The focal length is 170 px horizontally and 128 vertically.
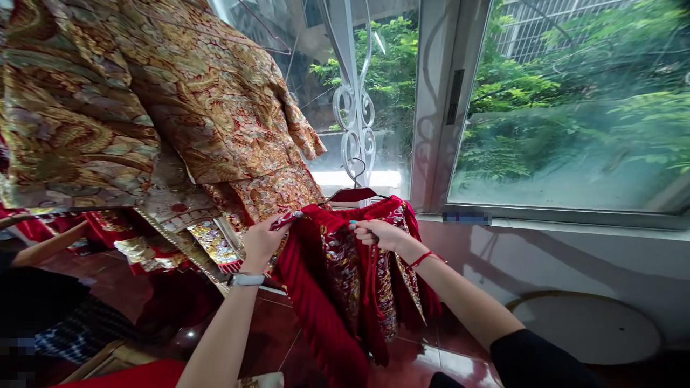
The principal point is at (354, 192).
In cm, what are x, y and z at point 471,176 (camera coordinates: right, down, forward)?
(130.9, -23.6, 193.0)

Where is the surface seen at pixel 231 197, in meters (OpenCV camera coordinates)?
(-0.324, 0.020, 0.453)

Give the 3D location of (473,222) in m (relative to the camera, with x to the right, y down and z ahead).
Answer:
(0.515, 0.174, 0.747)

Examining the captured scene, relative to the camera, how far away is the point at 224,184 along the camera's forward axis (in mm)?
434

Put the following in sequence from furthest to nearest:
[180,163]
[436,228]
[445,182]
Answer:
[436,228] → [445,182] → [180,163]

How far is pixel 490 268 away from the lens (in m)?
0.887

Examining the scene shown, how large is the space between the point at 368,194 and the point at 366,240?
0.476ft

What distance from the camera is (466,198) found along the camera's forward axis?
749 mm

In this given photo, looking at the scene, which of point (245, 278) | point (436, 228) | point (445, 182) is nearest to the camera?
point (245, 278)

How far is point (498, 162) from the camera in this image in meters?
1.995

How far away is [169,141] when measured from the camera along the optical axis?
355mm

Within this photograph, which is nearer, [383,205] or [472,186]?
[383,205]

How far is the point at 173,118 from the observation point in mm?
328

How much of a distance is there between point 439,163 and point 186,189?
0.794m

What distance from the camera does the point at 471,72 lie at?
0.473m

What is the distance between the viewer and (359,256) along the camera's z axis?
1.389 ft

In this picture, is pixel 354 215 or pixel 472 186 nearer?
pixel 354 215

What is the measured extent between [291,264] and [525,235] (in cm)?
91.2

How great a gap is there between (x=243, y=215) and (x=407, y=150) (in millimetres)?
638

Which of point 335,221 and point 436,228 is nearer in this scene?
point 335,221

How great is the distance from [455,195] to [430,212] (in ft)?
0.485

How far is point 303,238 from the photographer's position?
1.307 ft

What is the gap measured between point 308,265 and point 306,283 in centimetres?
5.2
